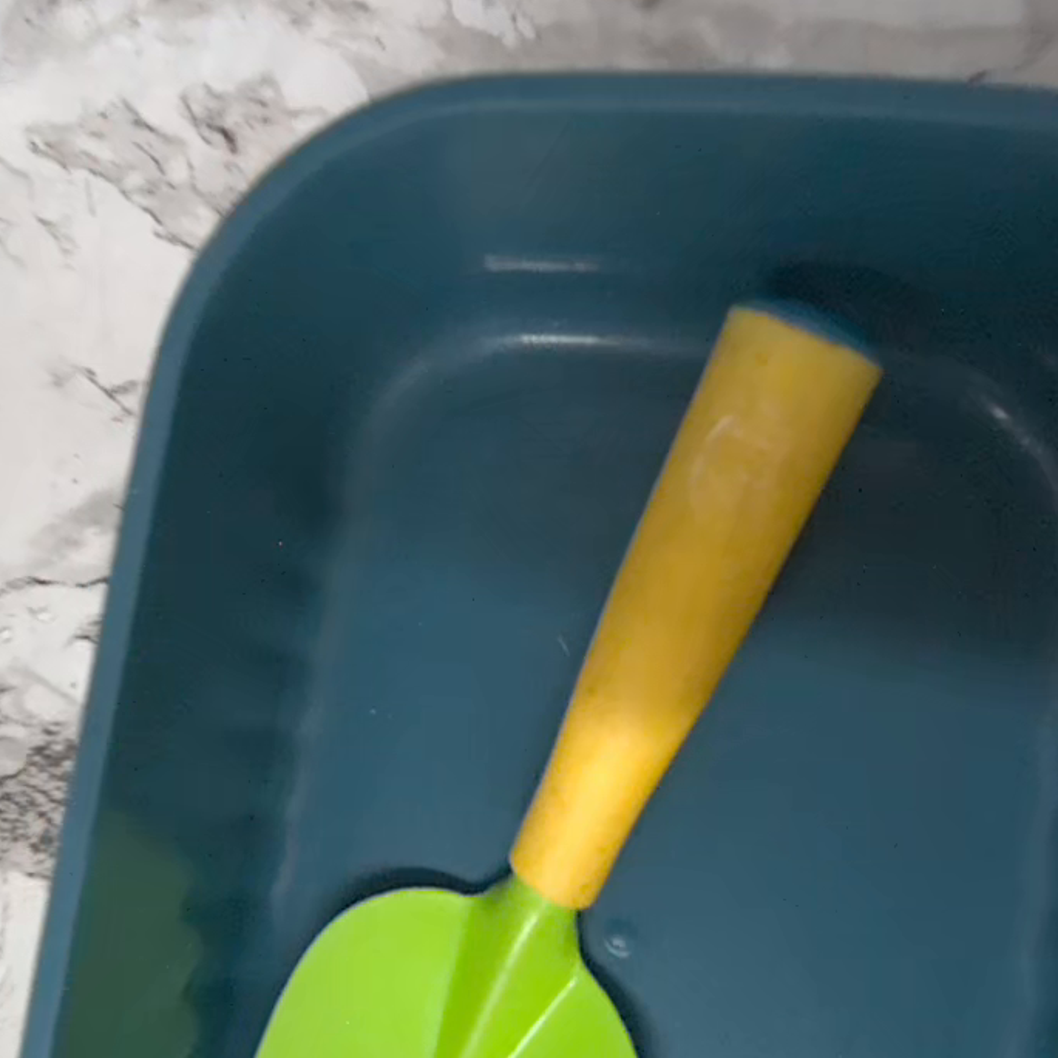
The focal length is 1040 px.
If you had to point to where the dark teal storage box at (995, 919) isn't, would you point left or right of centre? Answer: left
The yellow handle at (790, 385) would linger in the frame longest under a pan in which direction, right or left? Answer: right
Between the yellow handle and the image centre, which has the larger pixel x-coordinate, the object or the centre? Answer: the object
